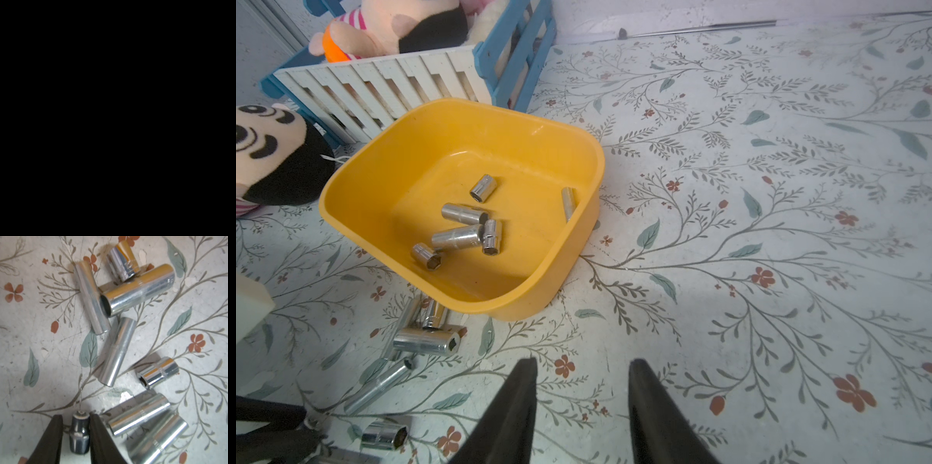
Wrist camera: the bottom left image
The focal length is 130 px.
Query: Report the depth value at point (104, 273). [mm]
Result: Point (104, 273) sits about 98 millimetres away.
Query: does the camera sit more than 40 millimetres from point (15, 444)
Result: Yep
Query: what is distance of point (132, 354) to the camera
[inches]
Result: I'd estimate 4.2 inches.
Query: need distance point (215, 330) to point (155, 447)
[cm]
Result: 9.8 centimetres or so.
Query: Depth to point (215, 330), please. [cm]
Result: I'd say 12.9 centimetres.
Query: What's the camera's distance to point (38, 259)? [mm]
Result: It's 80 millimetres away.
